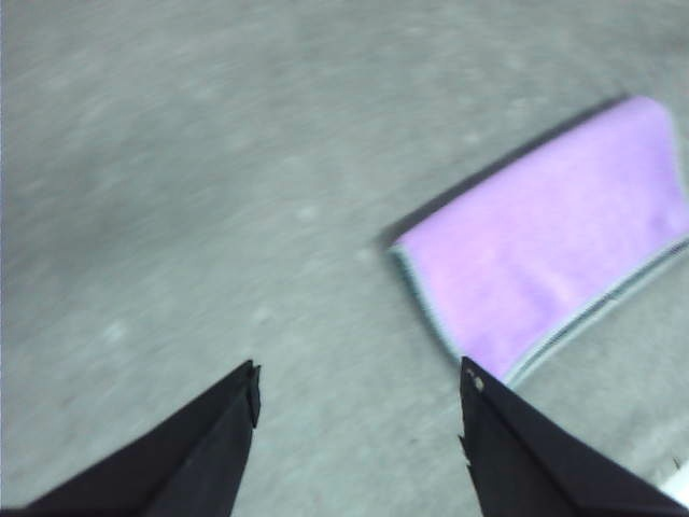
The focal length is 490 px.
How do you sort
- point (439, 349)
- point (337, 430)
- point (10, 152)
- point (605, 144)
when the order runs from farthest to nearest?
point (605, 144) → point (439, 349) → point (337, 430) → point (10, 152)

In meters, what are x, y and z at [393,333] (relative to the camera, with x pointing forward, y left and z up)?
(0.316, -0.023, -0.049)

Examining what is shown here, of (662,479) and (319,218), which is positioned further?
(662,479)

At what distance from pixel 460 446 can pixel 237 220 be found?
0.678 feet

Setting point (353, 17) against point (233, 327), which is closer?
point (233, 327)

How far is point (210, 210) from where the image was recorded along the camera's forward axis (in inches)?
11.28

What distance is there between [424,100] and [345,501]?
26.3 centimetres

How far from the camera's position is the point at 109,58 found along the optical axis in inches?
10.81

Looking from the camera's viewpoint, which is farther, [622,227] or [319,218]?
[622,227]

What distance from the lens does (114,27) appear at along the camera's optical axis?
27.6 cm

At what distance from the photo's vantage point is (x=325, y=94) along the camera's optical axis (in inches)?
12.22

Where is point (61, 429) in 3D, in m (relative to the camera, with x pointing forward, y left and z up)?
(0.259, 0.157, -0.091)

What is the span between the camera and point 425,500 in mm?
318

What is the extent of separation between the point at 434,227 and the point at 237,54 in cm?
16.0

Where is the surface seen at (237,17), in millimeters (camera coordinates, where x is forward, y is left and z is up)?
(296, 73, 145)

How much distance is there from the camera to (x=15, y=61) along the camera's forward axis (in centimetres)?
26.1

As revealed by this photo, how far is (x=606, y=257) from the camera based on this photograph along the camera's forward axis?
36.1 centimetres

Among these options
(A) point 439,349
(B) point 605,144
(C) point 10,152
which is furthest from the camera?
(B) point 605,144

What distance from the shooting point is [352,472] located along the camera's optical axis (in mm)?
305

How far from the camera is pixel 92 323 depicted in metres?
0.266

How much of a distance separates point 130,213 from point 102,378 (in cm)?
9.1

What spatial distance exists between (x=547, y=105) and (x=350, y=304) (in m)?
0.208

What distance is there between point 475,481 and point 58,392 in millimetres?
239
